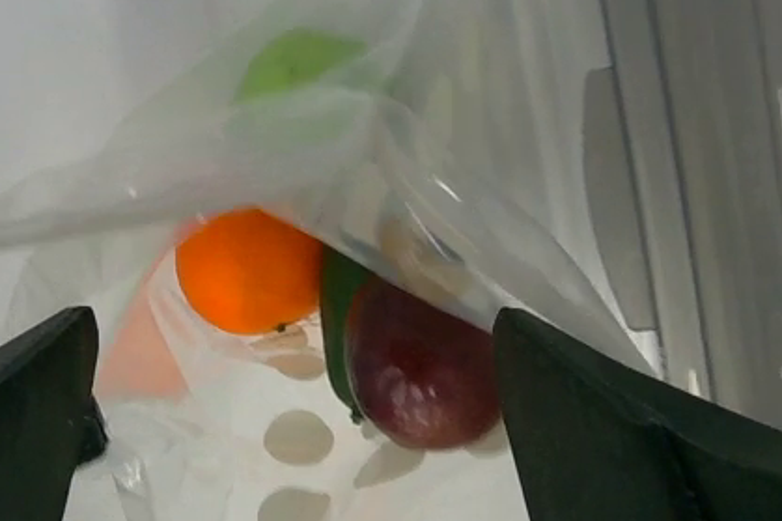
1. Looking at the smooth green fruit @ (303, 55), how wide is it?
2.8 cm
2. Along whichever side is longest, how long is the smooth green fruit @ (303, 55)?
6.0 cm
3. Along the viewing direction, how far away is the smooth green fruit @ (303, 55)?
36.3 cm
